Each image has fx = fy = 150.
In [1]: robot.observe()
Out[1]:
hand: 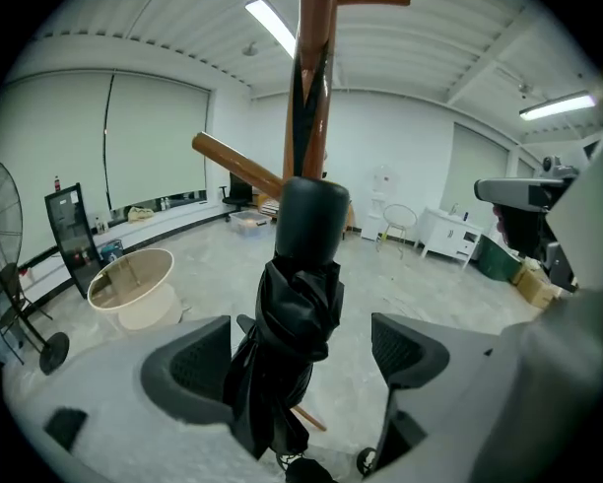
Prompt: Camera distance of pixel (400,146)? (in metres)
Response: 2.13 meters

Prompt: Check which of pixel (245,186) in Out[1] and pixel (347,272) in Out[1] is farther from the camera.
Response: pixel (245,186) in Out[1]

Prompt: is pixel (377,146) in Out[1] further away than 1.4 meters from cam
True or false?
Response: true

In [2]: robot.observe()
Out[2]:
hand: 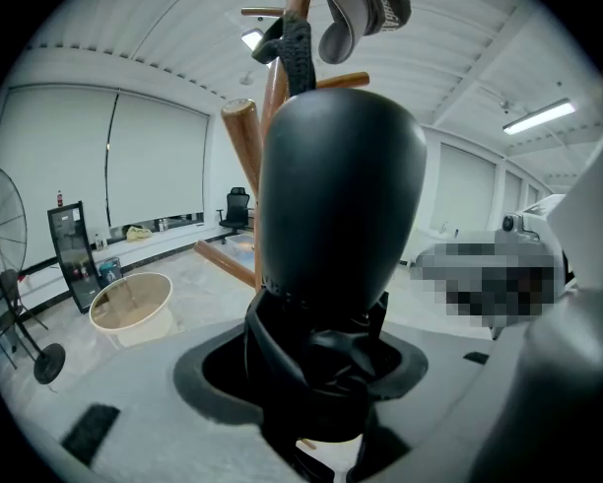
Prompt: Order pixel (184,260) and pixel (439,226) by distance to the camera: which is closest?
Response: pixel (184,260)

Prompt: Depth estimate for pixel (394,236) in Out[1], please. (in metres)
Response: 2.74 meters

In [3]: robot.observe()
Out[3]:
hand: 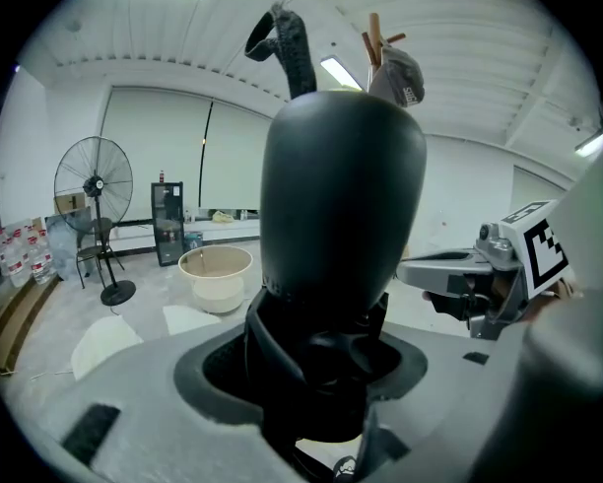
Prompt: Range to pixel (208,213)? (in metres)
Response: 2.52 meters

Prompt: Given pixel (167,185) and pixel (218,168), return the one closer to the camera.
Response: pixel (167,185)

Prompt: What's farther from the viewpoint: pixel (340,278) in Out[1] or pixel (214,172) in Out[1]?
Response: pixel (214,172) in Out[1]

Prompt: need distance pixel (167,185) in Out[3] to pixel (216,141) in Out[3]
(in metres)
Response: 1.39 meters

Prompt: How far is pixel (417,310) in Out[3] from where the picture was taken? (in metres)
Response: 1.54 meters

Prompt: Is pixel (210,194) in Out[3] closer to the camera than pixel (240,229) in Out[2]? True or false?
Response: true

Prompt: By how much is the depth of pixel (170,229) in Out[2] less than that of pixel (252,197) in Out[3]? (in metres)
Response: 0.84 meters

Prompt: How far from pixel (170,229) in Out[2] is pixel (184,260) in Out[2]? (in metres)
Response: 0.79 meters

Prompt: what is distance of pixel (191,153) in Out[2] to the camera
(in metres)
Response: 2.21 meters

